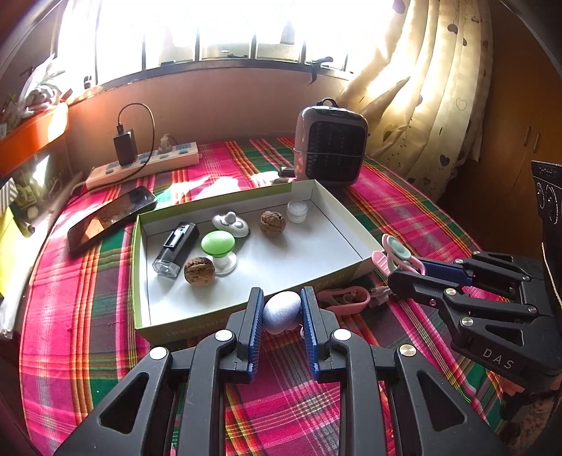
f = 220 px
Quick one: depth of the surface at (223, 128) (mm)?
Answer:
499 millimeters
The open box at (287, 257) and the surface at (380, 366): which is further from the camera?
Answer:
the open box at (287, 257)
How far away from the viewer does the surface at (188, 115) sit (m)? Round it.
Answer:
0.44 meters
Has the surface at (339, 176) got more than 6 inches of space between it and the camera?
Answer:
yes
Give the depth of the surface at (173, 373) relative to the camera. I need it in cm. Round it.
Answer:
6 centimeters
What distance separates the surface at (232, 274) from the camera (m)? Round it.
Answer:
0.21 meters
